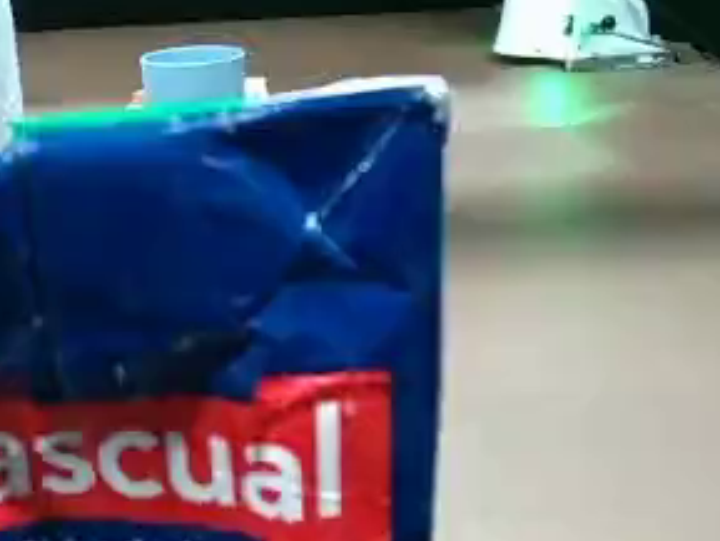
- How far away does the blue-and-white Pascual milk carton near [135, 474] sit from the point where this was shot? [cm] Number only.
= 8.2
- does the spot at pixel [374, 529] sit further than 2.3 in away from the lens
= yes
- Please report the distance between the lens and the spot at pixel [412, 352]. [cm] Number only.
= 8.2
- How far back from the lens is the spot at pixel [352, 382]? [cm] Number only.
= 8.1
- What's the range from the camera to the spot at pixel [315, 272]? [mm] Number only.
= 78
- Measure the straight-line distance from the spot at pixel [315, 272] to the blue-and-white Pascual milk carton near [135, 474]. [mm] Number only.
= 24
